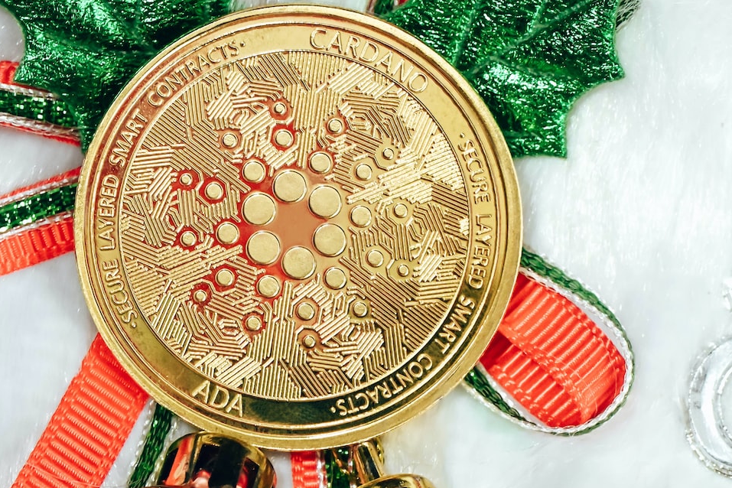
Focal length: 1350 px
The width across the gold coin seen at (299,226) works out to 1.6 in.
